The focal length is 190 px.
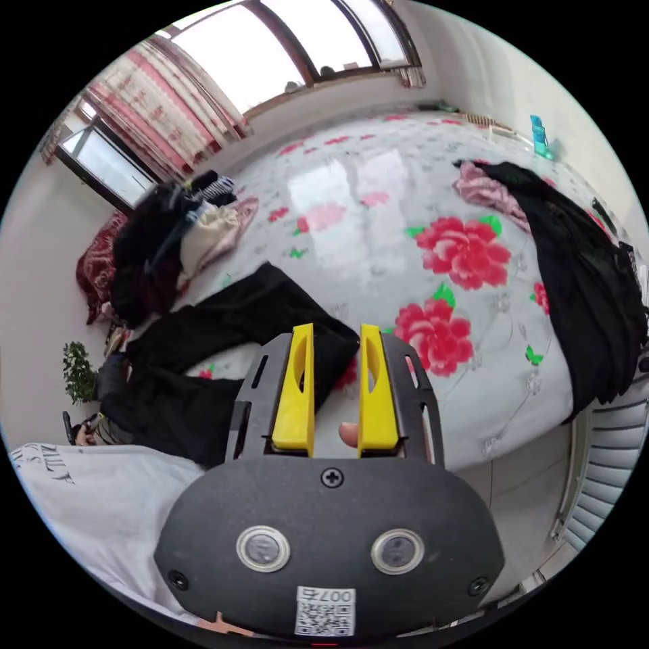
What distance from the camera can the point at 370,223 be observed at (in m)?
0.477

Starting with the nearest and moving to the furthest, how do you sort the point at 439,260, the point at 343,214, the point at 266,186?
the point at 439,260 < the point at 343,214 < the point at 266,186

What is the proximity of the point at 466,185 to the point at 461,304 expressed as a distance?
0.421 metres

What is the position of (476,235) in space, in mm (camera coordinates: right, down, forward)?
(379, -243, 353)

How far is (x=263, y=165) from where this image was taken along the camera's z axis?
3.661 feet

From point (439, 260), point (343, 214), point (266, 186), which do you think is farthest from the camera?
point (266, 186)

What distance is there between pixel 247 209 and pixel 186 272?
1.341 feet

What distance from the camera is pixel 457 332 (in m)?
0.306

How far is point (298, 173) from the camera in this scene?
0.797m

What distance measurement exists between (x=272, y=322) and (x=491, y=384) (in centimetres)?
46.1

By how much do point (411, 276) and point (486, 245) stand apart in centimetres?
22.8

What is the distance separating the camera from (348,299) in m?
0.411

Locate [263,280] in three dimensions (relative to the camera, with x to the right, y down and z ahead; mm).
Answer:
(-162, -132, 463)

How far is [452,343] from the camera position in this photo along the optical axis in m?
0.303

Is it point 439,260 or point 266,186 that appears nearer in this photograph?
point 439,260

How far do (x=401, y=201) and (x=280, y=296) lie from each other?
0.462 meters

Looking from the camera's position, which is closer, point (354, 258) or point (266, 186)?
point (354, 258)

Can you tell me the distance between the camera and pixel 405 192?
0.486 m

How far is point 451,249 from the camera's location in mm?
366

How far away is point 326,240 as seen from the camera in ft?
1.660

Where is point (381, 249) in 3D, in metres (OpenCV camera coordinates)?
(0.135, -0.202, 0.431)

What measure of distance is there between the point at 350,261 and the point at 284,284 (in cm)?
17.1

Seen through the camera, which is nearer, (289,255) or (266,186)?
(289,255)
